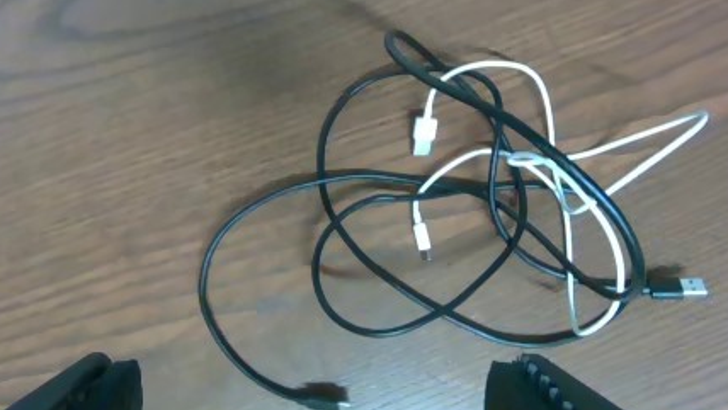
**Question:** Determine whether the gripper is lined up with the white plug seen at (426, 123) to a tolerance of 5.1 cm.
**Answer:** No

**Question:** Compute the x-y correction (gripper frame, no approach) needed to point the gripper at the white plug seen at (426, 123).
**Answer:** Right by 7.4 cm / down by 5.1 cm

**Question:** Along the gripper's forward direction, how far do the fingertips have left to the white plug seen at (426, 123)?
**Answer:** 28.3 cm

